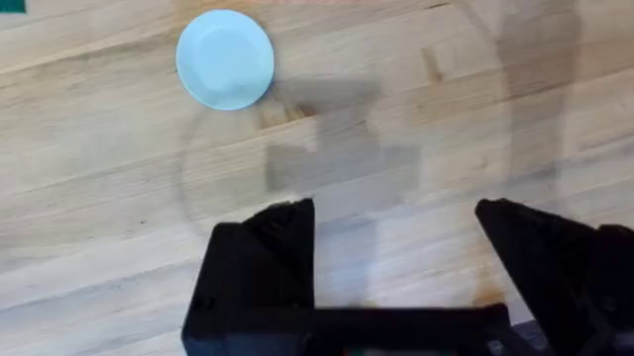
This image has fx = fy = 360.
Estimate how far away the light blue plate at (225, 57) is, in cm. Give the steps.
True size ≈ 11.5 cm
Opposite edges: (175, 59), (273, 59)
Size in the image = 273 − 175 = 98 px
Distance from the camera = focal length × true size / size in the image = 360 × 11.5 / 98 = 42.2 cm
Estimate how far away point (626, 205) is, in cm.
49.8
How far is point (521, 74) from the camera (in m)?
0.461
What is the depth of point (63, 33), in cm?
42.0
